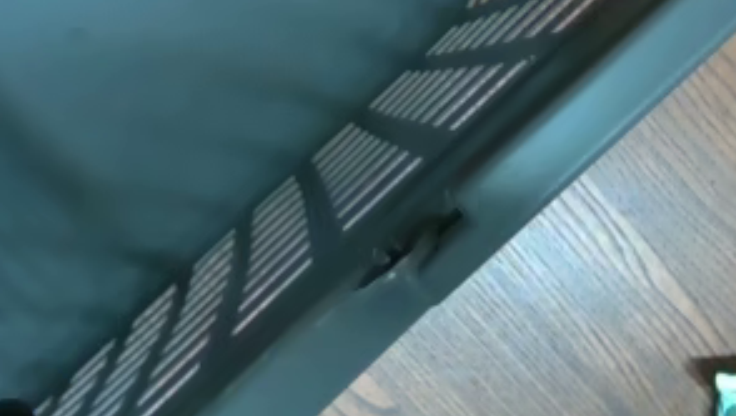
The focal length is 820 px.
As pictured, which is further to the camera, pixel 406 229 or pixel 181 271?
pixel 181 271

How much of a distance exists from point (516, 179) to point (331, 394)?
5.6cm

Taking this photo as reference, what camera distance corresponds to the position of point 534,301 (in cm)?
44.6

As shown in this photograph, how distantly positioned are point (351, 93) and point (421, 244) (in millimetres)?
250

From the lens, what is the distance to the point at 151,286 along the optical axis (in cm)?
40.9

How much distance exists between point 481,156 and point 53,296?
302mm

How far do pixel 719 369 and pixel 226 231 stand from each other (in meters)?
0.29

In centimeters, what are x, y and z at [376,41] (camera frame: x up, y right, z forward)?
(8.3, 0.5, 40.3)

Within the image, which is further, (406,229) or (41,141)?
(41,141)

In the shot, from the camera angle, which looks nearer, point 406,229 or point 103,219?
point 406,229

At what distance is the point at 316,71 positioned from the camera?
0.40 meters

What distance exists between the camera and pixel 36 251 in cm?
40.8

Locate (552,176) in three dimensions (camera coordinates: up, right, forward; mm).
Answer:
(6, 37, 161)

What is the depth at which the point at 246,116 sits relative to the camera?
1.328ft

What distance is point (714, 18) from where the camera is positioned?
0.523 ft

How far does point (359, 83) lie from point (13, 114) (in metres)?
0.16

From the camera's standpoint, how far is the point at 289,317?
0.570 feet

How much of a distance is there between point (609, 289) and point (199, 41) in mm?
254

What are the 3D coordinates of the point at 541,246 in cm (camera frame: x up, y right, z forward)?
(-2.1, 9.7, 44.3)

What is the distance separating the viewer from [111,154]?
0.41m

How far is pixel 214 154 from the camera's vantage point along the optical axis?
40.5cm
